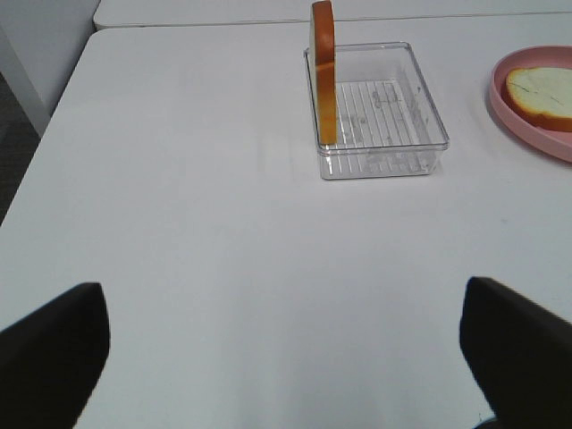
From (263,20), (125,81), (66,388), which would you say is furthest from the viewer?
(263,20)

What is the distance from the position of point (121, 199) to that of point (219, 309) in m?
0.170

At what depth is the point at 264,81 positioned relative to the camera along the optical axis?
598mm

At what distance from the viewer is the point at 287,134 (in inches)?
20.82

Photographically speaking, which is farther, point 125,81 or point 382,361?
point 125,81

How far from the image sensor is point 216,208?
1.498 feet

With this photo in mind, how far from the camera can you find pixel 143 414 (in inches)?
13.02

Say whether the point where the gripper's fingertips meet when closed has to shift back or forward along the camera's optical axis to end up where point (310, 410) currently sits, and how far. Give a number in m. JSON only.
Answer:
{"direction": "forward", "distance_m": 0.209}

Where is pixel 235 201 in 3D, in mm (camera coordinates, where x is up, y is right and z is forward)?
(-7, -51, 462)

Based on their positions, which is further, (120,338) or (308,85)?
(308,85)

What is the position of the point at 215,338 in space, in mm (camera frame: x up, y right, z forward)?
(-119, -57, 367)

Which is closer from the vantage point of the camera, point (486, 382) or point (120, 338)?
point (486, 382)

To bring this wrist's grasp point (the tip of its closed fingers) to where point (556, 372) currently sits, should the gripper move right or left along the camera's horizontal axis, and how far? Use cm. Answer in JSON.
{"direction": "right", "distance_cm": 5.1}

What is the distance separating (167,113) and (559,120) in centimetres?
46.1

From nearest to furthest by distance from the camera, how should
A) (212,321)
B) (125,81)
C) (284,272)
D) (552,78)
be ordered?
(212,321), (284,272), (552,78), (125,81)

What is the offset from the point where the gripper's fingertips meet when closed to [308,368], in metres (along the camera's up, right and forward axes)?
(-0.105, 0.019, 0.228)

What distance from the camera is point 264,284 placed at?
398 millimetres

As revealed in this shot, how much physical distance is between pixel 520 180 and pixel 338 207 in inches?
7.82

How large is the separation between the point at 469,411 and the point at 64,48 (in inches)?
25.96

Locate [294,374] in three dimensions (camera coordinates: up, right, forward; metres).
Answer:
(-0.140, 0.008, 0.347)

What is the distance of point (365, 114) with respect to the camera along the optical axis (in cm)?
54.8

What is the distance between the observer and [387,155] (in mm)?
461

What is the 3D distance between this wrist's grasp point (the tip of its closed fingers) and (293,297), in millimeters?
275

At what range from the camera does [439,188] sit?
47.0 cm

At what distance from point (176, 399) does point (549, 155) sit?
17.94 inches

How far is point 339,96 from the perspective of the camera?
57.4 centimetres

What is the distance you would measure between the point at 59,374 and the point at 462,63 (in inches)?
25.04
